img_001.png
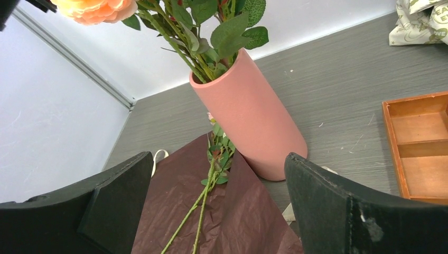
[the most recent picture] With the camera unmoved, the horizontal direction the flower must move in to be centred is right.
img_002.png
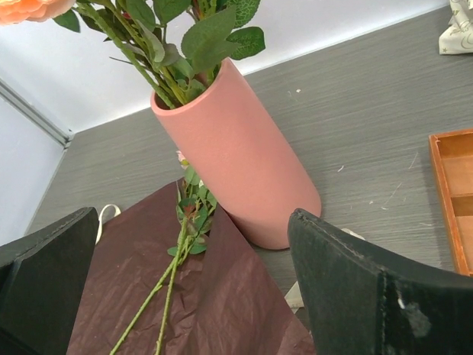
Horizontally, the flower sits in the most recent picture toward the left.
